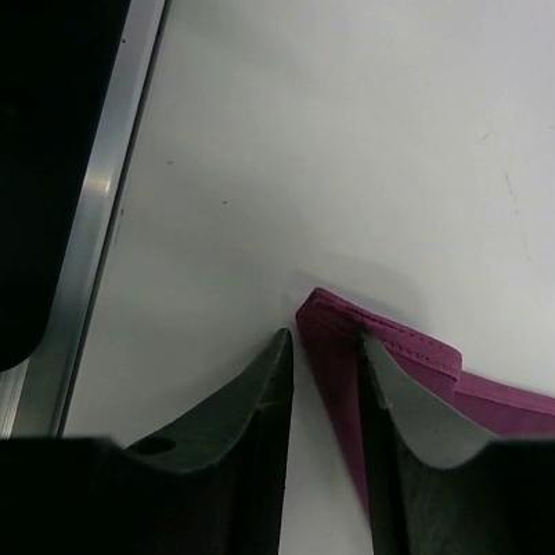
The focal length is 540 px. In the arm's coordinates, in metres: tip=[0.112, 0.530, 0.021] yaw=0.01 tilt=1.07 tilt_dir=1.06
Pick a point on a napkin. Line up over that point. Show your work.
Napkin: pixel (496, 399)
Going straight down, the gripper lands at: (299, 337)
Offset right in the image ~ 0.100 m
Offset up in the image ~ -0.034 m
Image right, in the arm's axes = (cos(yaw), sin(yaw)) = (cos(0.01), sin(0.01)) = (1.000, 0.010)
Image up, in the arm's axes = (-sin(yaw), cos(yaw)) = (-0.010, 1.000)
Move = offset right * image right + offset up * image up = 0.100 * (1.000, 0.010) + (-0.034) * (-0.010, 1.000) = (0.100, -0.033) m
Target = tip + move = (0.112, 0.530) + (0.100, -0.033) = (0.212, 0.497) m
Distance to move = sqrt(0.100**2 + (-0.033)**2) = 0.105 m
Lined up before moving (within 0.02 m)? 0.105 >= 0.02, so no
